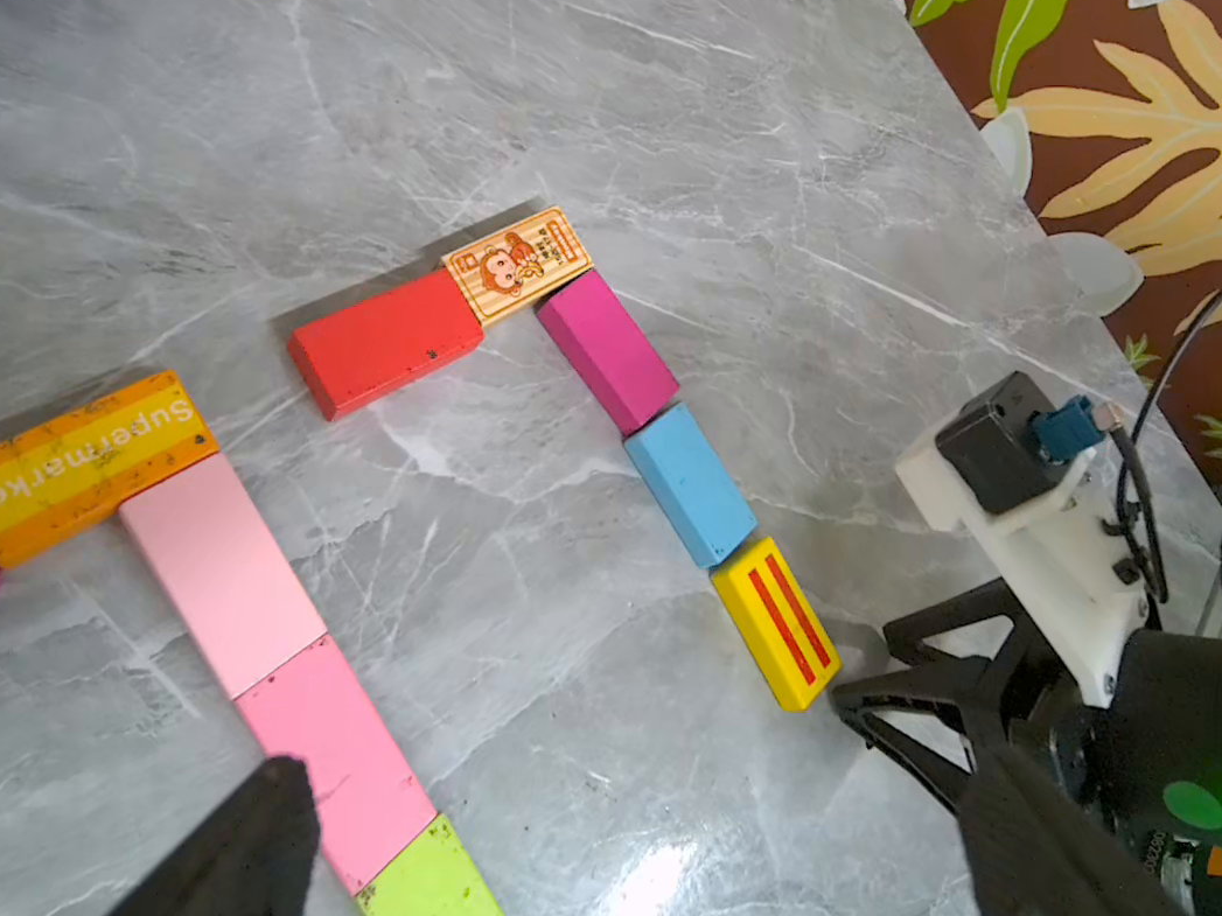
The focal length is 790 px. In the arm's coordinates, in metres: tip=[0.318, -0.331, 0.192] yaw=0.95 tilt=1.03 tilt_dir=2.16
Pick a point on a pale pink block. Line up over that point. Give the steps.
Pale pink block: at (312, 718)
Going straight down, the gripper lands at: (350, 788)
Gap right in the picture ≈ -0.013 m
Gap up in the picture ≈ 0.017 m
Picture right, in the arm's axes = (cos(yaw), sin(yaw)) = (cos(0.95), sin(0.95)) = (0.582, 0.813)
Picture up, in the arm's axes = (-sin(yaw), cos(yaw)) = (-0.813, 0.582)
Move = gap right × picture right + gap up × picture up = -0.013 × (0.582, 0.813) + 0.017 × (-0.813, 0.582) = (-0.021, -0.001) m
Target = tip + move = (0.318, -0.331) + (-0.021, -0.001) = (0.297, -0.332) m
Distance to move = √((-0.021)² + (-0.001)²) = 0.021 m
Lined up already (within 0.02 m)? 0.021 ≥ 0.02, so no
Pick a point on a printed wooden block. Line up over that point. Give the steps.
Printed wooden block: at (48, 484)
Going straight down, the gripper lands at: (350, 788)
Gap right in the picture ≈ -0.090 m
Gap up in the picture ≈ 0.069 m
Picture right, in the arm's axes = (cos(yaw), sin(yaw)) = (cos(0.95), sin(0.95)) = (0.582, 0.813)
Picture up, in the arm's axes = (-sin(yaw), cos(yaw)) = (-0.813, 0.582)
Move = gap right × picture right + gap up × picture up = -0.090 × (0.582, 0.813) + 0.069 × (-0.813, 0.582) = (-0.108, -0.033) m
Target = tip + move = (0.318, -0.331) + (-0.108, -0.033) = (0.210, -0.364) m
Distance to move = √((-0.108)² + (-0.033)²) = 0.113 m
Lined up already (within 0.02 m)? 0.113 ≥ 0.02, so no
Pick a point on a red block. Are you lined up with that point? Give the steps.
Red block: at (390, 338)
Going straight down, the gripper lands at: (350, 788)
Gap right in the picture ≈ -0.007 m (as if seen from straight overhead; perspective puts the point's pixel right of the landing spot)
Gap up in the picture ≈ 0.130 m
Picture right, in the arm's axes = (cos(yaw), sin(yaw)) = (cos(0.95), sin(0.95)) = (0.582, 0.813)
Picture up, in the arm's axes = (-sin(yaw), cos(yaw)) = (-0.813, 0.582)
Move = gap right × picture right + gap up × picture up = -0.007 × (0.582, 0.813) + 0.130 × (-0.813, 0.582) = (-0.110, 0.070) m
Target = tip + move = (0.318, -0.331) + (-0.110, 0.070) = (0.208, -0.261) m
Distance to move = √((-0.110)² + 0.070²) = 0.130 m
Lined up (within 0.02 m)? 0.130 ≥ 0.02, so no
